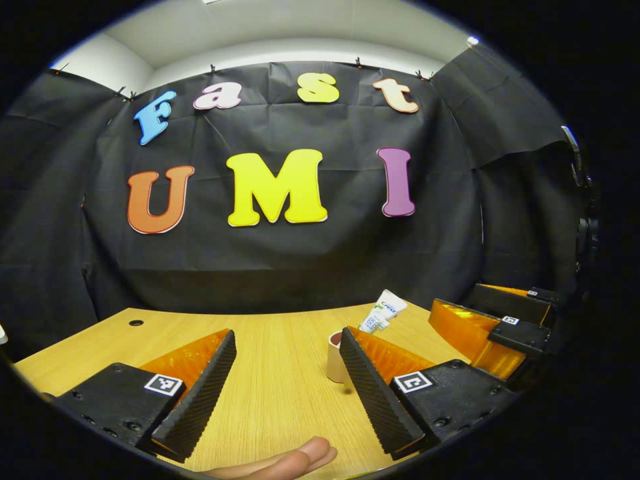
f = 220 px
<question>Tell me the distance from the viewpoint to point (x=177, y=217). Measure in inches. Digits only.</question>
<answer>19.1</answer>
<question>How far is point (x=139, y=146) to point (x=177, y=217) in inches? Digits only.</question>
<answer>11.5</answer>
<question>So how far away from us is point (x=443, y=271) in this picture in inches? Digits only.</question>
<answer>21.8</answer>
